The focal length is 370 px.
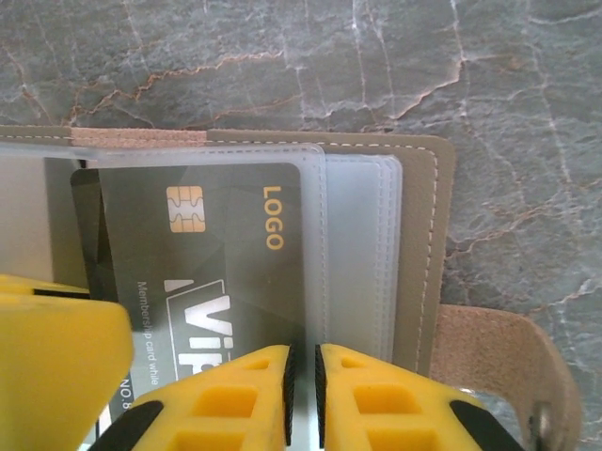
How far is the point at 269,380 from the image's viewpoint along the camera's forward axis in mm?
71

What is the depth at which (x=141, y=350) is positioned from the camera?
9.4cm

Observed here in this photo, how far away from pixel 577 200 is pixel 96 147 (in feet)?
0.39

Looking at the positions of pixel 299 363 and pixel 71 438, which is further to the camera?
pixel 299 363

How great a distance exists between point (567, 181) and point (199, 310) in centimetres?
9.1

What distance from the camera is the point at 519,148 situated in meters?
0.08

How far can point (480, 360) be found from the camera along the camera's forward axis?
8.9cm

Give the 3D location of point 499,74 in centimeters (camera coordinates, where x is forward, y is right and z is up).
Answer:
(8.1, 4.3, 3.3)

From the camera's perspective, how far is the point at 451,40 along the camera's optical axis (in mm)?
81

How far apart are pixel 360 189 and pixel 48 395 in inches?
2.73

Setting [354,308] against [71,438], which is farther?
[354,308]

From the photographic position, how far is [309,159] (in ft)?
0.27

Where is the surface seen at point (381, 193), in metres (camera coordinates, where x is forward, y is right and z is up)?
(0.081, 0.017, 0.007)

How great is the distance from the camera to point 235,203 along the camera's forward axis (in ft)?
0.28

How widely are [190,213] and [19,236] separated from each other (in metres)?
0.06

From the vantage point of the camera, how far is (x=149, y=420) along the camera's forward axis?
0.06 m
